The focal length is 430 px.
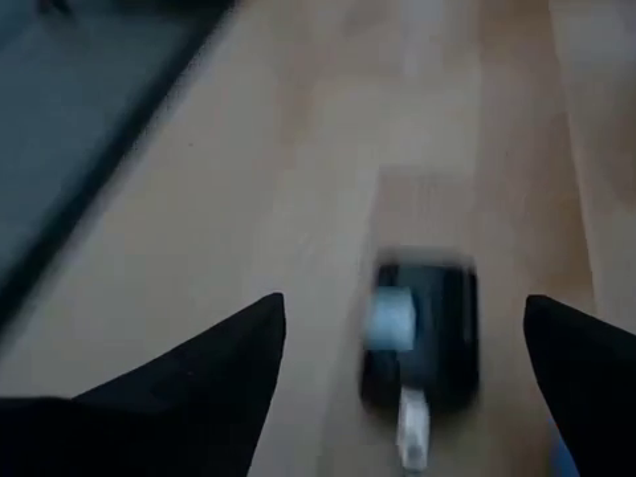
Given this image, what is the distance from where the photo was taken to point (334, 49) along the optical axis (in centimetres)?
25.4

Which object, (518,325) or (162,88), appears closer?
(518,325)

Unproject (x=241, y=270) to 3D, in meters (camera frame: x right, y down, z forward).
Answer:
(-0.029, 0.013, 0.169)

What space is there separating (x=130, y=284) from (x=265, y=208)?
6.0 centimetres

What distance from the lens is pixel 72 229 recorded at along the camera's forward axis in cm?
19.3

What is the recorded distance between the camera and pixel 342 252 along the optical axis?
0.169 m

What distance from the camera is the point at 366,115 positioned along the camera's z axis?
0.216 meters

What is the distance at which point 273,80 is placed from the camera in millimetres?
242

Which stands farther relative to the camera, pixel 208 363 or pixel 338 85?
pixel 338 85

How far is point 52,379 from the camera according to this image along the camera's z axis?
15.3 cm

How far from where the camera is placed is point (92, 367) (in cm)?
15.4

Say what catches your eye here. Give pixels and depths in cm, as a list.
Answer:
- charger [423,347]: 12.1 cm

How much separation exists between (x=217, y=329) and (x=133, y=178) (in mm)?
145

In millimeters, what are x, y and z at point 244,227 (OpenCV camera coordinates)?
(-30, -5, 182)

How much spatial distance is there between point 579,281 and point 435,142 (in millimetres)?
89

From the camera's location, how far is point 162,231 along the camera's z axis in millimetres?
186

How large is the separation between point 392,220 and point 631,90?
151mm

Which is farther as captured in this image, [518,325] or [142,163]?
[142,163]
